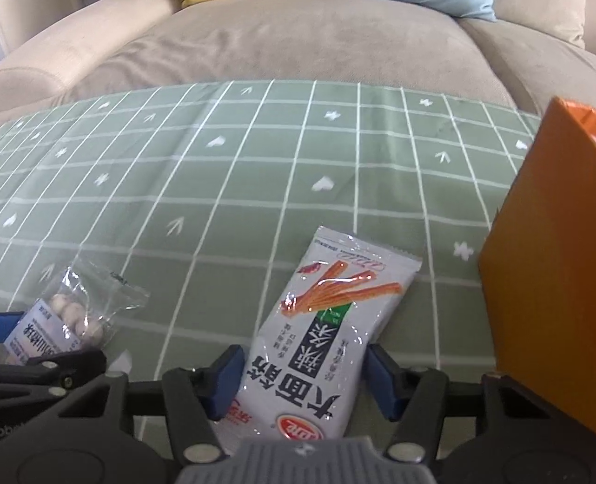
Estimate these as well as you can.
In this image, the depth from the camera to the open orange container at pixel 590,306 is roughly 9 cm.
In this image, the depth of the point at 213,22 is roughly 53 cm.
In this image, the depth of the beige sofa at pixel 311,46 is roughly 43 cm.
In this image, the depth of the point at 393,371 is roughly 10 cm.
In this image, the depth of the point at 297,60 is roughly 41 cm.
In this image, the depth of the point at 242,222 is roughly 22 cm.
